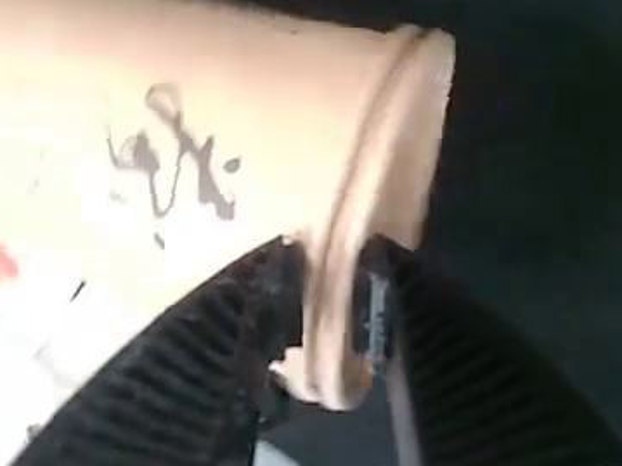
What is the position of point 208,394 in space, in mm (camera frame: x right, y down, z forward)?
(-12, 19, 99)

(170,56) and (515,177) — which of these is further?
(515,177)

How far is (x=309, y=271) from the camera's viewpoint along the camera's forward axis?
133 mm

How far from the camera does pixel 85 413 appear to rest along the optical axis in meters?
0.097

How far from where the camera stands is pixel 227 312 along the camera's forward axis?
11.2cm

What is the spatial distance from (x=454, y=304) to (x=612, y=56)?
0.070 meters

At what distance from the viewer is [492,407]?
3.76 inches

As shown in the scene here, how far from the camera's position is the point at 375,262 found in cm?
12.6

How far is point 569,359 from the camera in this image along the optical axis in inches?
8.66

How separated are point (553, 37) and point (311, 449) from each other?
200 mm

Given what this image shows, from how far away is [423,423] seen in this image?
0.095m

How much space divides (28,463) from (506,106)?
11.8 centimetres

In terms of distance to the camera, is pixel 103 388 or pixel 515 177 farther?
pixel 515 177

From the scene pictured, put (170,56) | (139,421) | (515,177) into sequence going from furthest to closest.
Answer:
(515,177) > (170,56) > (139,421)

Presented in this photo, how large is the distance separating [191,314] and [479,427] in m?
0.042

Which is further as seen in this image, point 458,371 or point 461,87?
point 461,87

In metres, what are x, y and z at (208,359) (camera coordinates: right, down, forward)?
(-0.013, 0.016, 0.104)

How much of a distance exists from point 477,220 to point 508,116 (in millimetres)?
34

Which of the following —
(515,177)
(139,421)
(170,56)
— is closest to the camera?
(139,421)

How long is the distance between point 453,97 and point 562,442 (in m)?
0.097

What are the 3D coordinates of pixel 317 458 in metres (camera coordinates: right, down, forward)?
(0.003, 0.084, 0.307)

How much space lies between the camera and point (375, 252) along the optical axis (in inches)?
5.04

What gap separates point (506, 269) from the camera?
20.2cm
